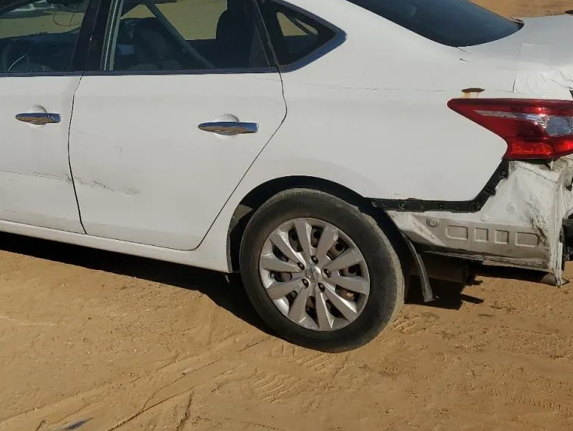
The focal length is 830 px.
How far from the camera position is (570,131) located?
3.42m

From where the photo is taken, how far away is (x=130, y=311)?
14.5 feet

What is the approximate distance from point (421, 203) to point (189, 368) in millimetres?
1317

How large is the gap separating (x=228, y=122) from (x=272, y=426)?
1.36m

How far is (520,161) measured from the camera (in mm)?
3403

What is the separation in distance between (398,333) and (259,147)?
1190 millimetres

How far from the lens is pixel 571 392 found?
369cm

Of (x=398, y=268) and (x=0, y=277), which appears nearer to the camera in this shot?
(x=398, y=268)

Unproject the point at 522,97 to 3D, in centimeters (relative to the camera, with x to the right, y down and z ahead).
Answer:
(95, -47, 339)

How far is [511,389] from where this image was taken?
3702 millimetres

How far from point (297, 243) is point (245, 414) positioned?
0.79 meters

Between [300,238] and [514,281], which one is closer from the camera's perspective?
[300,238]

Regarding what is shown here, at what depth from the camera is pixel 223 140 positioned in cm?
384

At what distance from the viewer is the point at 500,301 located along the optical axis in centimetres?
456

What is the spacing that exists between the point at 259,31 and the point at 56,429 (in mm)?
1988

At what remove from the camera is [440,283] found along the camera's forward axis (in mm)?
4726

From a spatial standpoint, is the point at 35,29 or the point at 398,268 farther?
the point at 35,29

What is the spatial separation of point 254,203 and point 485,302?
57.3 inches

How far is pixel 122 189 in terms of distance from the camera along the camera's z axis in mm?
4141

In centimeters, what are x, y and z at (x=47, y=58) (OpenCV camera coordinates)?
(-131, -86, 441)

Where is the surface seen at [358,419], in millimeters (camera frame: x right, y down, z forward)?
(290, 831, 3492)
